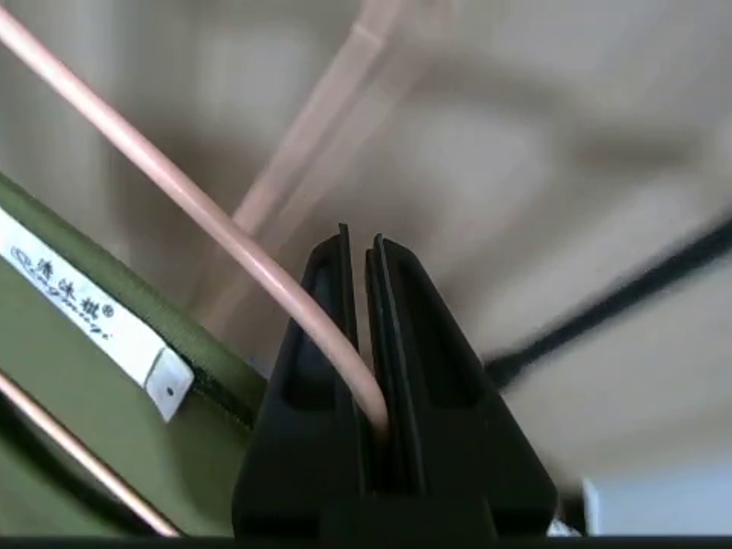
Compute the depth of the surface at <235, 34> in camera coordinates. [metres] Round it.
I'd say 0.47 metres.

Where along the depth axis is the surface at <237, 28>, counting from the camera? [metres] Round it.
The surface at <237, 28> sits about 0.46 metres away.

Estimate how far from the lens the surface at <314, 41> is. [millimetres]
The surface at <314, 41> sits about 491 millimetres away.

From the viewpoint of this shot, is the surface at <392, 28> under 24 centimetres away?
Nope.

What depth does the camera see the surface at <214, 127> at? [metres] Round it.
Estimated at 0.57 metres.

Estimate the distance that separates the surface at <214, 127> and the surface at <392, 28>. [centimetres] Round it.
The distance is about 23 centimetres.

